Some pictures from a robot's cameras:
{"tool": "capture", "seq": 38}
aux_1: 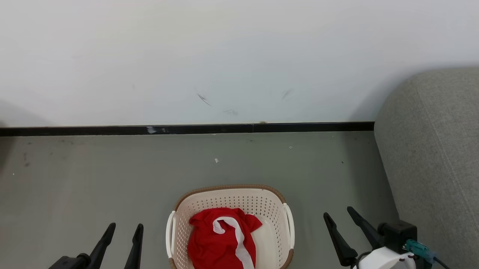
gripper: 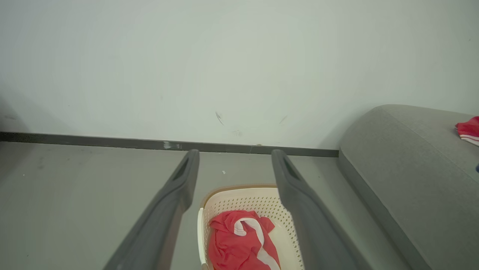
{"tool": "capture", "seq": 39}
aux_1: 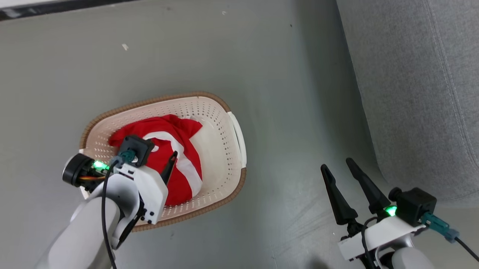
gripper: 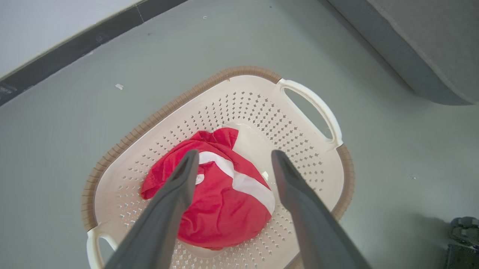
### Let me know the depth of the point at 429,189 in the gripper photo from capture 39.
Approx. 40.3 cm

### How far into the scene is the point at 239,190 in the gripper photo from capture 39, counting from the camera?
Approx. 32.4 cm

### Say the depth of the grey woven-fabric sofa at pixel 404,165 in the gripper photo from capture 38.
Approx. 51.0 cm

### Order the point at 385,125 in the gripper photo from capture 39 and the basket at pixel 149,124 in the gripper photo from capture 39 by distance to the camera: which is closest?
The basket at pixel 149,124 in the gripper photo from capture 39

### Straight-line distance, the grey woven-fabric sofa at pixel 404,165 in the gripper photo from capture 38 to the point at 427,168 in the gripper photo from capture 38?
Approx. 5.7 cm

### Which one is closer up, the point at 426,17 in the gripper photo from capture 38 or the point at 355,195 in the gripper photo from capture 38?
The point at 426,17 in the gripper photo from capture 38

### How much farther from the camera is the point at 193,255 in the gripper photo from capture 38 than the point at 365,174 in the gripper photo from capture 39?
6.7 cm

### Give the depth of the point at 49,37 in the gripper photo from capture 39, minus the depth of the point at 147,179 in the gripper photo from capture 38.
-29.1 cm

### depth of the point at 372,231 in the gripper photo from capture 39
Approx. 36.5 cm

